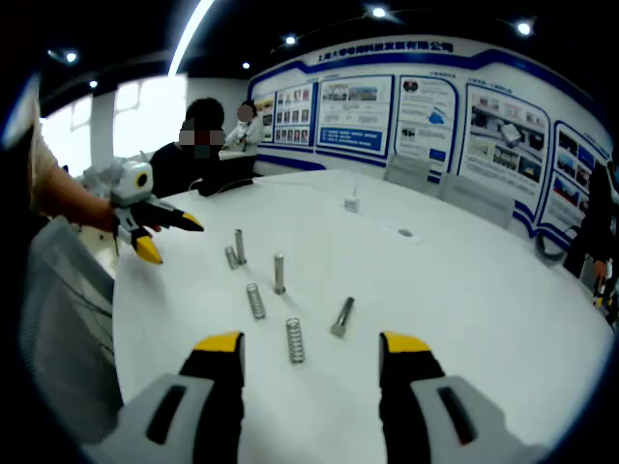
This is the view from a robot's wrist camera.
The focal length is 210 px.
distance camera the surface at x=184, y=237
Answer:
375 mm
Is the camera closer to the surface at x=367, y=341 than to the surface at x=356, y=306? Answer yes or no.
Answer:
Yes
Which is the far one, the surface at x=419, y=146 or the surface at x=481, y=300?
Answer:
The surface at x=419, y=146
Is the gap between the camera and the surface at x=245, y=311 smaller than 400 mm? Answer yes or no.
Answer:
Yes
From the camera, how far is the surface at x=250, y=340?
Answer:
195 mm
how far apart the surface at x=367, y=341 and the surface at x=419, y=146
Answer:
2205 mm
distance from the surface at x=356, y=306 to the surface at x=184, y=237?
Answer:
367 mm
